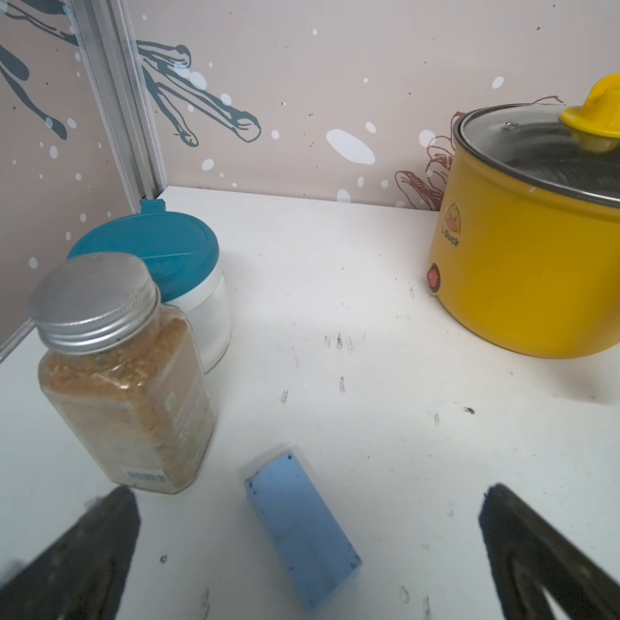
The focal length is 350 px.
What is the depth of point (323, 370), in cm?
24.6
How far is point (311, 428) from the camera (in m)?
0.215
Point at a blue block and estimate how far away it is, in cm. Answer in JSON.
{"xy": [319, 556], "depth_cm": 15.6}
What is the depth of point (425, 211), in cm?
41.4
